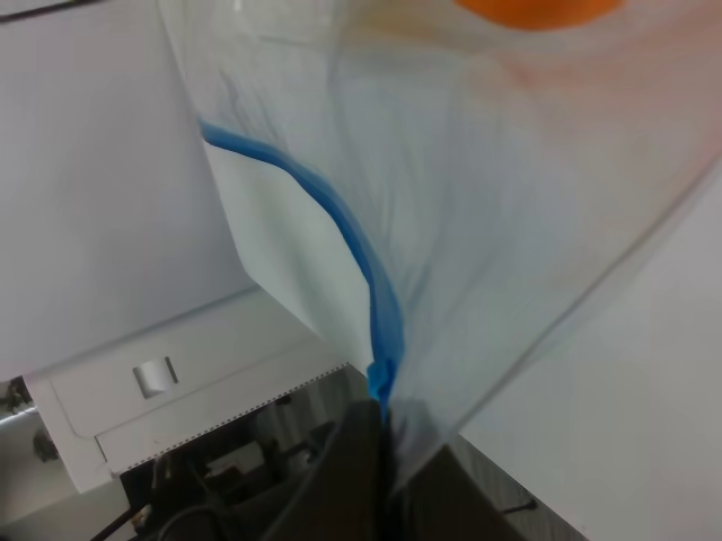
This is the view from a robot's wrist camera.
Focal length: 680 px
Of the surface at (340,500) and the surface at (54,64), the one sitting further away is the surface at (54,64).
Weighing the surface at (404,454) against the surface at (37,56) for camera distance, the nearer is the surface at (404,454).
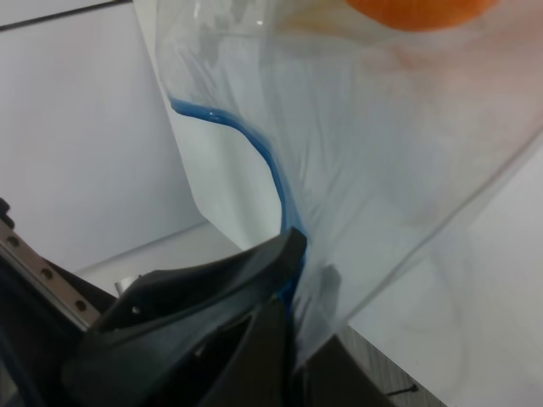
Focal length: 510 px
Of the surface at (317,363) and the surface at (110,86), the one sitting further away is the surface at (110,86).
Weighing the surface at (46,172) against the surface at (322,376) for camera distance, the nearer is the surface at (322,376).
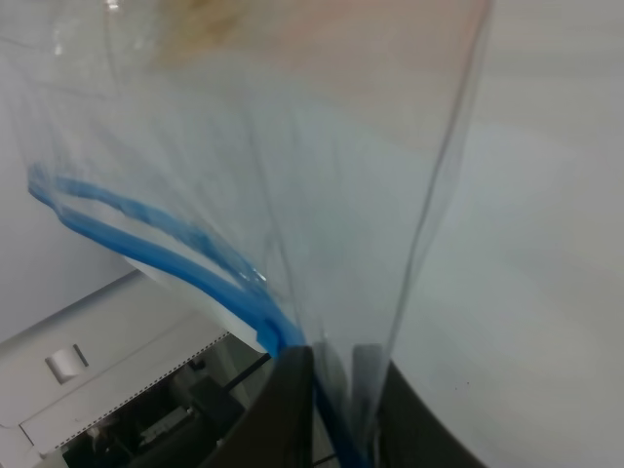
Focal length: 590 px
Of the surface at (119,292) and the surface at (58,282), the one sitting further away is the surface at (119,292).
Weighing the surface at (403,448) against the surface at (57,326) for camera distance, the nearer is the surface at (403,448).
